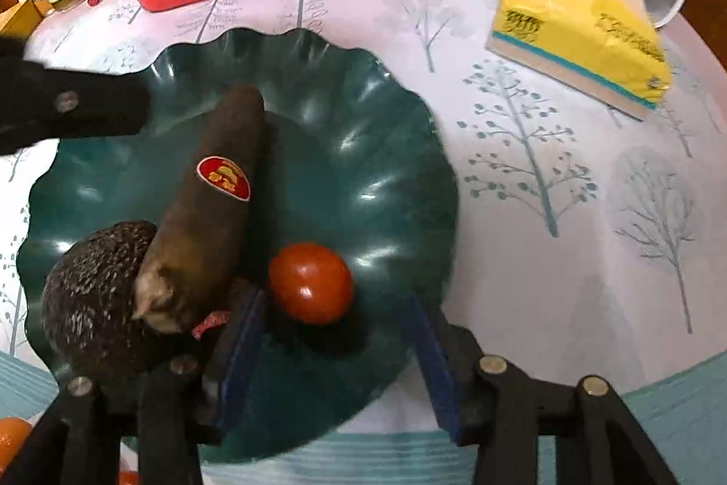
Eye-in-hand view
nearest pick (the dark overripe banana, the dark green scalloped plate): The dark overripe banana.
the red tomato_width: 3.4 cm.
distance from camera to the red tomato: 13.0 cm.
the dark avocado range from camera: 10.6 cm.
